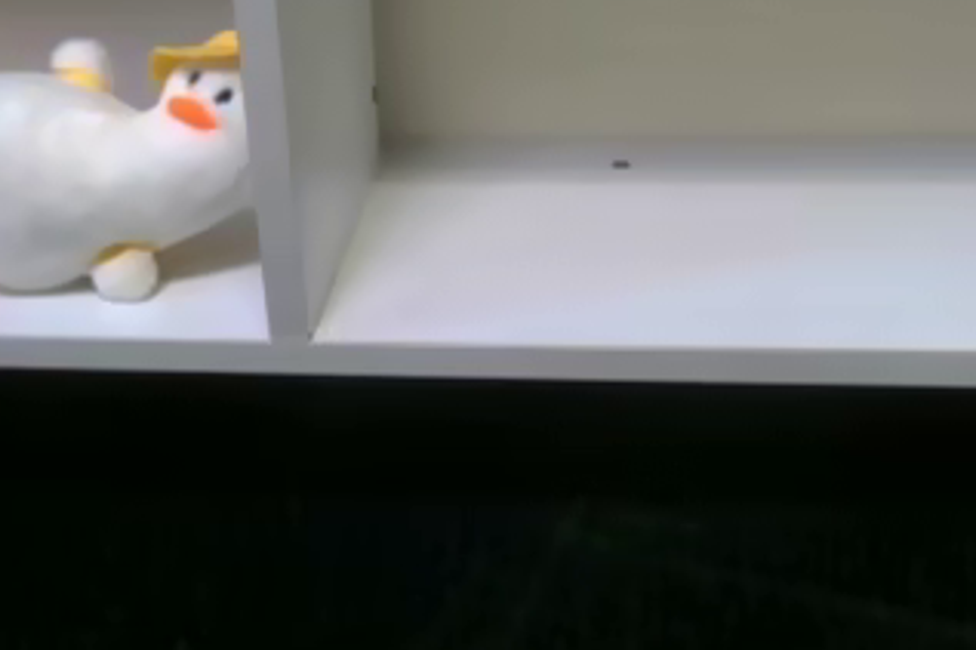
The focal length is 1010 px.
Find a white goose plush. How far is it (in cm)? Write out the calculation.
Pixel: (81, 180)
Edges: (17, 75), (30, 290)
Apparent size = √((30 - 17)² + (290 - 75)²) = 215 px
Physical size ≈ 7.4 cm
Depth = focal length × physical size / apparent size = 1010 × 7.4 / 215 = 34.8 cm
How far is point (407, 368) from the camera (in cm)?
32.2
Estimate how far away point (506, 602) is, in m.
0.340
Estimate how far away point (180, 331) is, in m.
0.330
